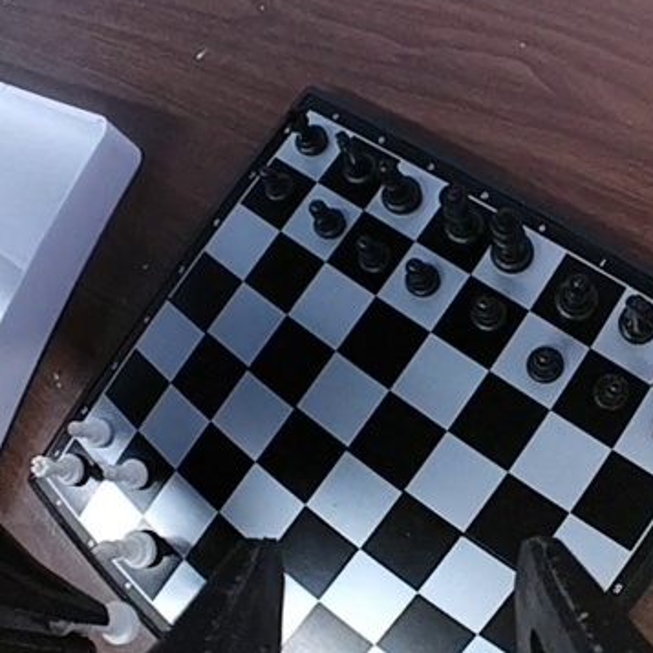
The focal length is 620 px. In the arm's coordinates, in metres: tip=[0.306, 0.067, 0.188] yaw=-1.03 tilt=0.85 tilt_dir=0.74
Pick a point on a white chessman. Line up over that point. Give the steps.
White chessman: pixel (138, 551)
Spot straight below the gripper: (487, 526)
Error right in the image ≈ -0.166 m
Error up in the image ≈ -0.019 m
Image right, in the arm's axes = (cos(yaw), sin(yaw)) = (cos(-1.03), sin(-1.03)) = (0.515, -0.857)
Image up, in the arm's axes = (-sin(yaw), cos(yaw)) = (0.857, 0.515)
Move = error right × image right + error up × image up = -0.166 × (0.515, -0.857) + (-0.019) × (0.857, 0.515) = (-0.102, 0.132) m
New position = tip + move = (0.306, 0.067) + (-0.102, 0.132) = (0.204, 0.199) m
Distance to move = √((-0.102)² + 0.132²) = 0.167 m
Lined up before the move (within 0.02 m)? 0.167 ≥ 0.02, so no
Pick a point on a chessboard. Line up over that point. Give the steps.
Chessboard: pixel (394, 372)
Spot straight below the gripper: (487, 526)
Error right in the image ≈ -0.038 m
Error up in the image ≈ 0.068 m
Image right, in the arm's axes = (cos(yaw), sin(yaw)) = (cos(-1.03), sin(-1.03)) = (0.515, -0.857)
Image up, in the arm's axes = (-sin(yaw), cos(yaw)) = (0.857, 0.515)
Move = error right × image right + error up × image up = -0.038 × (0.515, -0.857) + 0.068 × (0.857, 0.515) = (0.039, 0.068) m
New position = tip + move = (0.306, 0.067) + (0.039, 0.068) = (0.345, 0.135) m
Distance to move = √(0.039² + 0.068²) = 0.078 m
Lined up before the move (within 0.02 m)? 0.078 ≥ 0.02, so no
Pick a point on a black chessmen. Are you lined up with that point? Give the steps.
Black chessmen: pixel (513, 249)
Spot straight below the gripper: (487, 526)
Error right in the image ≈ 0.019 m
Error up in the image ≈ 0.117 m
Image right, in the arm's axes = (cos(yaw), sin(yaw)) = (cos(-1.03), sin(-1.03)) = (0.515, -0.857)
Image up, in the arm's axes = (-sin(yaw), cos(yaw)) = (0.857, 0.515)
Move = error right × image right + error up × image up = 0.019 × (0.515, -0.857) + 0.117 × (0.857, 0.515) = (0.110, 0.044) m
New position = tip + move = (0.306, 0.067) + (0.110, 0.044) = (0.416, 0.111) m
Distance to move = √(0.110² + 0.044²) = 0.118 m
Lined up (within 0.02 m)? 0.118 ≥ 0.02, so no
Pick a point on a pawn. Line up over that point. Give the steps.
Pawn: pixel (330, 222)
Spot straight below the gripper: (487, 526)
Error right in the image ≈ -0.067 m
Error up in the image ≈ 0.143 m
Image right, in the arm's axes = (cos(yaw), sin(yaw)) = (cos(-1.03), sin(-1.03)) = (0.515, -0.857)
Image up, in the arm's axes = (-sin(yaw), cos(yaw)) = (0.857, 0.515)
Move = error right × image right + error up × image up = -0.067 × (0.515, -0.857) + 0.143 × (0.857, 0.515) = (0.088, 0.131) m
New position = tip + move = (0.306, 0.067) + (0.088, 0.131) = (0.394, 0.198) m
Distance to move = √(0.088² + 0.131²) = 0.158 m
Lined up before the move (within 0.02 m)? 0.158 ≥ 0.02, so no
